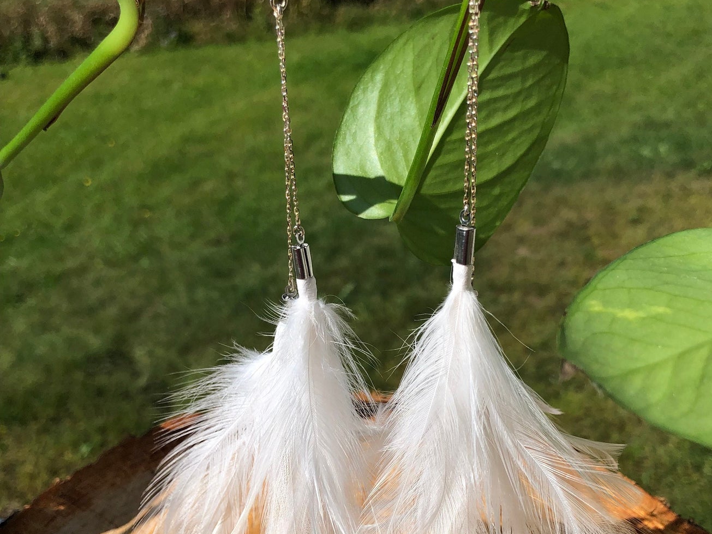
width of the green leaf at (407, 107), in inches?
1.4
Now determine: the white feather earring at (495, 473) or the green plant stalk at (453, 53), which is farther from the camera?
white feather earring
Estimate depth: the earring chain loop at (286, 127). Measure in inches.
8.1
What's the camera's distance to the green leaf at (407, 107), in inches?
8.7
